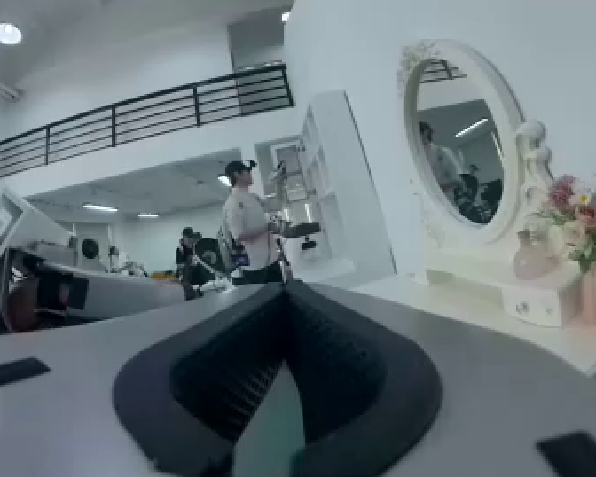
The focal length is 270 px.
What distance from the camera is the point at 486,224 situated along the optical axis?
746 millimetres

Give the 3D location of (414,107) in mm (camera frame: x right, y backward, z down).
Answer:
(474, -931, -494)

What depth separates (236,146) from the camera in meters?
3.683

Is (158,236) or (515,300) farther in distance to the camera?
(158,236)

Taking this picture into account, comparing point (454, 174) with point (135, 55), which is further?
point (135, 55)

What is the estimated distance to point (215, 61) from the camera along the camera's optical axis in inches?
144.98

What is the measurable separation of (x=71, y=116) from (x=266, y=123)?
3.587 meters

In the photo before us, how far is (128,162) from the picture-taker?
3618 millimetres

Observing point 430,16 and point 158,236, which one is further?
point 158,236

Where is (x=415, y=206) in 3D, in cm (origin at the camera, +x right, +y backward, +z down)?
(54.2, -119.2, -12.7)

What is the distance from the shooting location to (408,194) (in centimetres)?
122.3

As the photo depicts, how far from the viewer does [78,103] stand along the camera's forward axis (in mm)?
3481

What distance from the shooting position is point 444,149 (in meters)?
0.876

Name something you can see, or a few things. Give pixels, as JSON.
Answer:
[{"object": "container", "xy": [534, 256]}]

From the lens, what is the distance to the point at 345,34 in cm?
124.5

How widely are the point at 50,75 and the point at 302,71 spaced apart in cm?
515.0

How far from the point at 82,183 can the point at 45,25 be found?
3459 millimetres

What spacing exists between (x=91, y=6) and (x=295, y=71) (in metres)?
4.245
